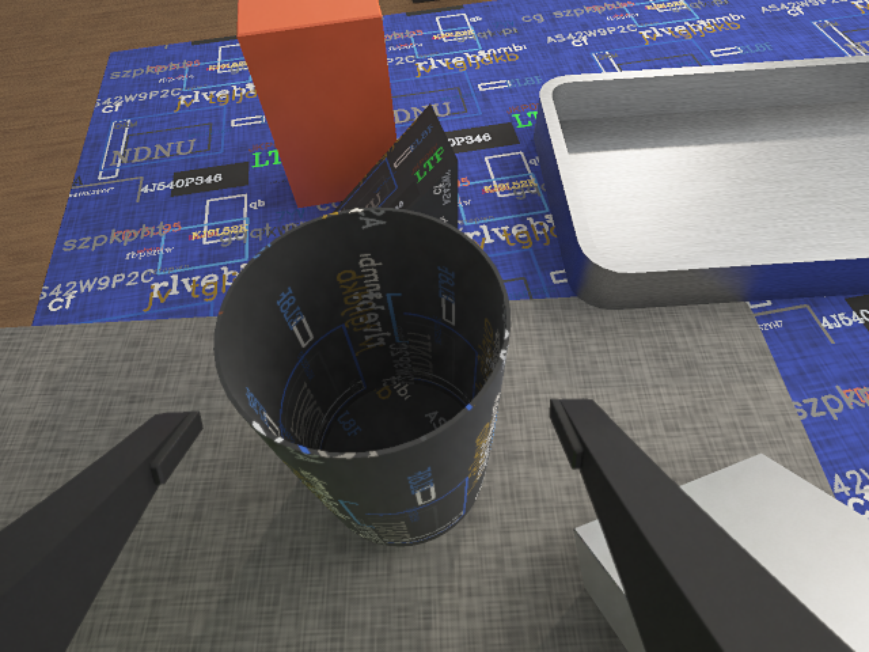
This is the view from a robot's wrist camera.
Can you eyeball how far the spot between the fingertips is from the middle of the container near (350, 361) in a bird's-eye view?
about 3cm
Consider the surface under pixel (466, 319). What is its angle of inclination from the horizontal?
about 90°
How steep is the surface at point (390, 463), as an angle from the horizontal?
about 90°
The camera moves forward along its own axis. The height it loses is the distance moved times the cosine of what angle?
about 33°
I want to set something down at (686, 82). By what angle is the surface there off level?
about 90°
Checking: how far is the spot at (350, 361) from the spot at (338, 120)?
about 13cm
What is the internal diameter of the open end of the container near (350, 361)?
about 7cm
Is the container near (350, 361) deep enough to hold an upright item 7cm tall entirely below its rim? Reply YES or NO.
YES
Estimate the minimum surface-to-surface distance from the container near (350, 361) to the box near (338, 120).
about 13cm
